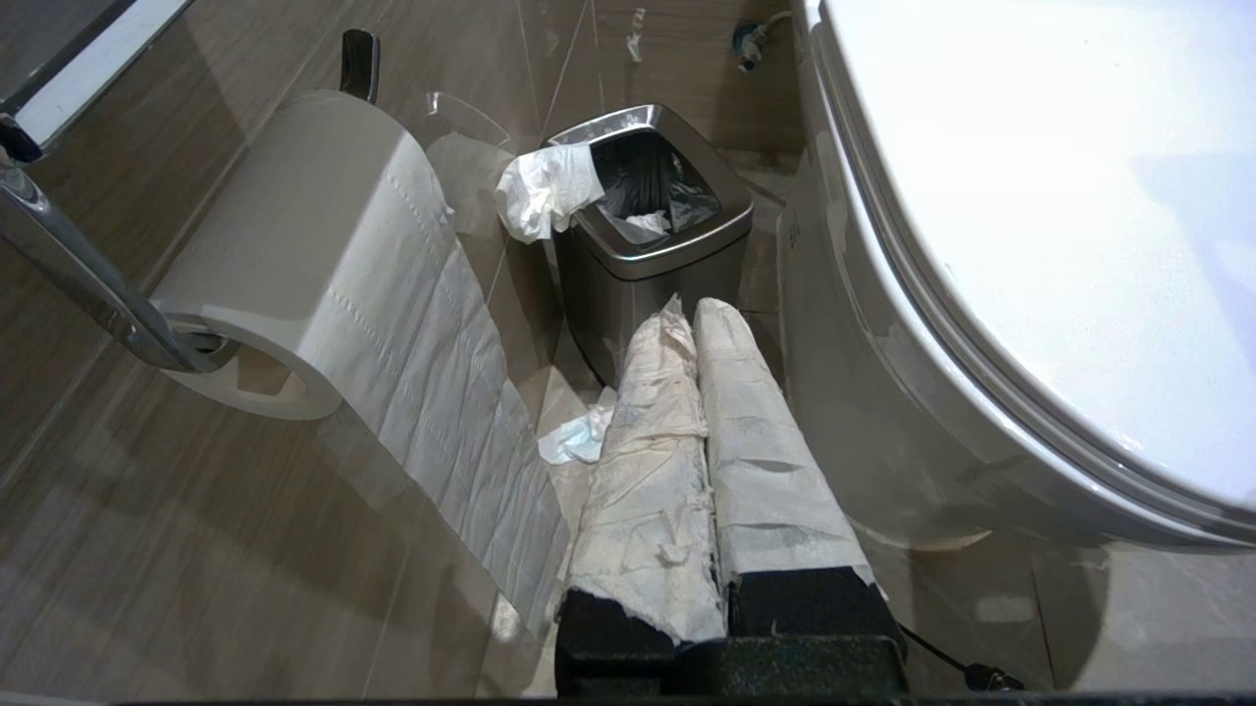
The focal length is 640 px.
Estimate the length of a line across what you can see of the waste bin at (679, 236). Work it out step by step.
Real size ~ 22.8 cm
Edges: (557, 257), (750, 225)
Apparent size = sqrt((750 - 557)**2 + (257 - 225)**2) = 196 px
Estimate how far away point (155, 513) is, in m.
0.26
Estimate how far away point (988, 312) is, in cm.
38.3
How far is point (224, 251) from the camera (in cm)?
19.5
